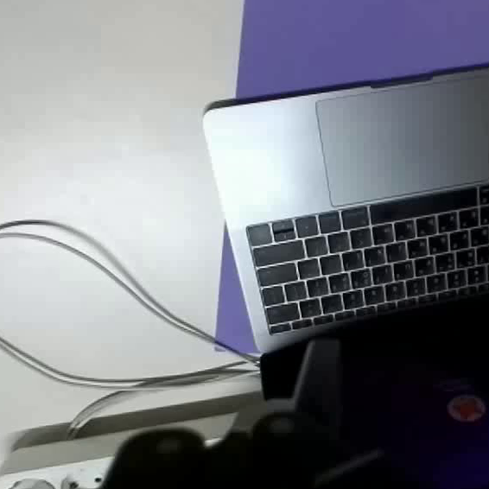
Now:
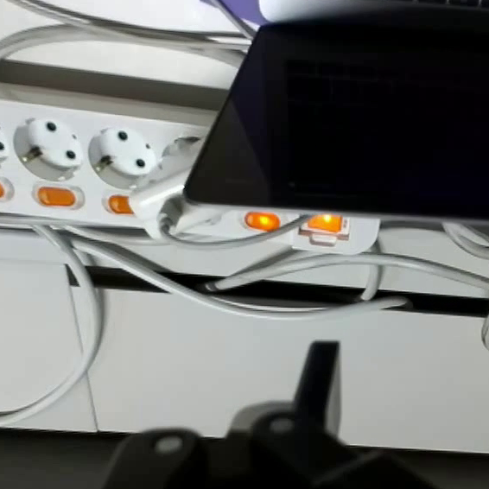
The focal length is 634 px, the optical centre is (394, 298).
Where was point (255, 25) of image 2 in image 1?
[257, 354]
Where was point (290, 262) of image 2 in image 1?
hidden
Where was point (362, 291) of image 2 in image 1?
hidden
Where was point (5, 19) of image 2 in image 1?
[82, 397]
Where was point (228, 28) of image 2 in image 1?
[238, 360]
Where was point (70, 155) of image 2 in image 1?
hidden
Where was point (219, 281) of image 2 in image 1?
out of view
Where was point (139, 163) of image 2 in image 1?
hidden
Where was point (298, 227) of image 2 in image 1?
hidden
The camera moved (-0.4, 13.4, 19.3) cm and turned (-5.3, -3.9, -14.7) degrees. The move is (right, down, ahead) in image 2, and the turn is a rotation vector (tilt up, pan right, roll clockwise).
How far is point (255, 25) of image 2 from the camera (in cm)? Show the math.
Same point in image 1: (257, 354)
Lens distortion: small
With the camera's turn undone = (257, 354) rotated by (5.3, 3.9, 14.7) degrees = (299, 265)
Disparity in y = 265 - 25 = 240 px
Pixels from centre = 265 - 298 = -33 px
Depth = (focal length * move down - pixels from centre * move ahead) / disparity = (634 * 13.4 - (-33) * 19.3) / 240 = (8495.6 - (-636.9)) / 240 = 9132.5 / 240 = 38.1 cm
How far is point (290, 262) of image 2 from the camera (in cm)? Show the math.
Same point in image 1: hidden, so can't triangulate
Estimated depth ≈ 45.1 cm
